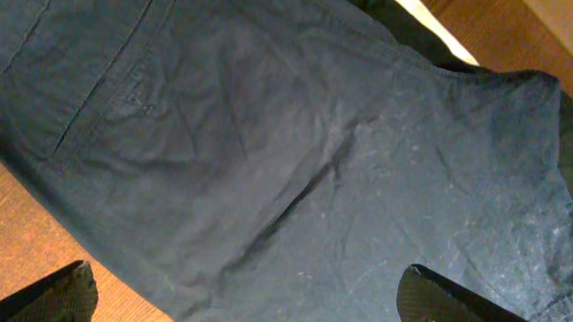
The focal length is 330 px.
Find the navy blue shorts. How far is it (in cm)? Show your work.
Pixel: (260, 139)
Edges: (0, 160), (557, 160)
Size in pixels = 557 - 0 = 557 px
True size ≈ 46.1 cm
Distance from the camera = focal length * true size / size in pixels = 330 * 46.1 / 557 = 27.3 cm
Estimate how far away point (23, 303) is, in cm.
6.6
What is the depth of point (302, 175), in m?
0.262
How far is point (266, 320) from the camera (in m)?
0.274
